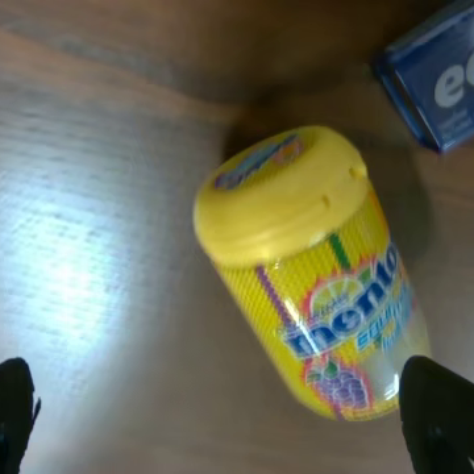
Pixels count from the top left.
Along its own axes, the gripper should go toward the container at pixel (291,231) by 0.023 meters right and 0.022 meters up.
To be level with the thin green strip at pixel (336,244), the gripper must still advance 0.039 meters.
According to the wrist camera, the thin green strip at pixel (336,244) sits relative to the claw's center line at 0.018 meters up.
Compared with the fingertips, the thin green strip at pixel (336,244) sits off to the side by 0.036 meters right.
